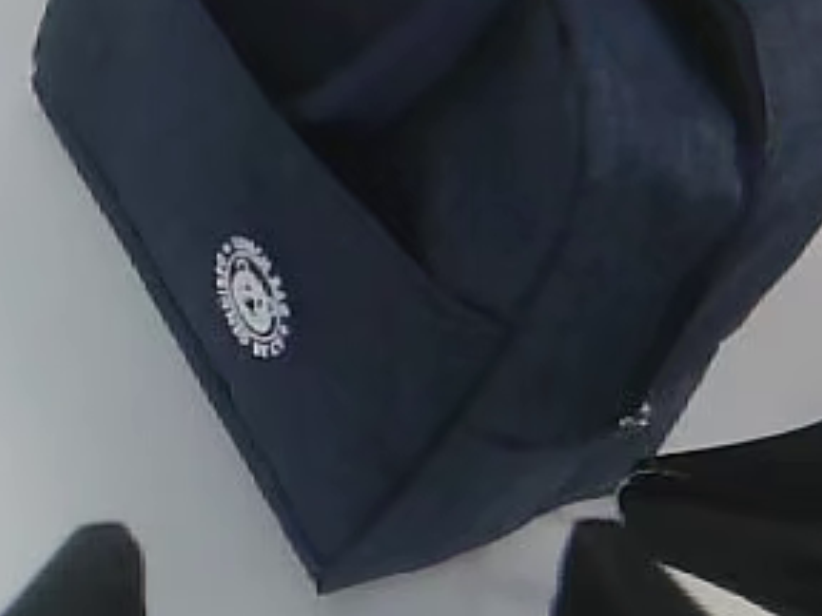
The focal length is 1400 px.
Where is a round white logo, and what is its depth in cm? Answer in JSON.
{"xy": [252, 298], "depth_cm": 37.7}
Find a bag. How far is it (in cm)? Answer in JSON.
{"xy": [469, 55], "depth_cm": 29.5}
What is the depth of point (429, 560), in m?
0.381
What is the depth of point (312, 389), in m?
0.371
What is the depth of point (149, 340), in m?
0.428
